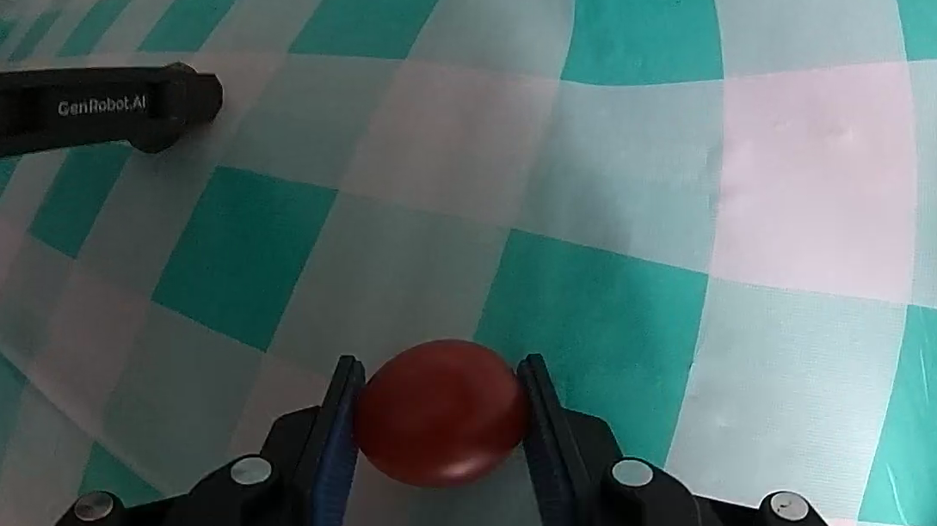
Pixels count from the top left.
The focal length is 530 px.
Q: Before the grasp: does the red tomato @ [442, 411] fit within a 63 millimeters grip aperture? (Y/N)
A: Y
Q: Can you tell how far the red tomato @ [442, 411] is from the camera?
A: 96 millimeters
